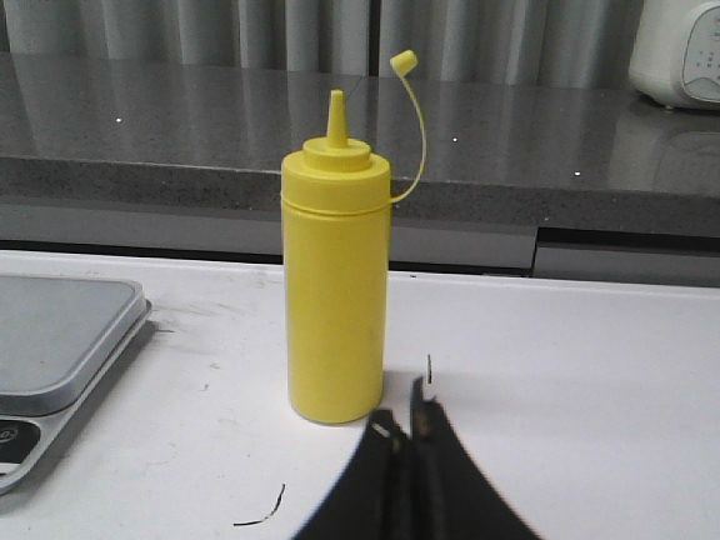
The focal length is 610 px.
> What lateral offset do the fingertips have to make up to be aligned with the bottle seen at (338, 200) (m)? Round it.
Left by 0.04 meters
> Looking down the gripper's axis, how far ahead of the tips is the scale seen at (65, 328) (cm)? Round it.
28 centimeters
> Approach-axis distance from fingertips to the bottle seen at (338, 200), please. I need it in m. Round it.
0.22 meters
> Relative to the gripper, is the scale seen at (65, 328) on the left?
Yes
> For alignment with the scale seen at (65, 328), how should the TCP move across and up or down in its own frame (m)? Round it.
Left by 0.23 meters / down by 0.10 meters
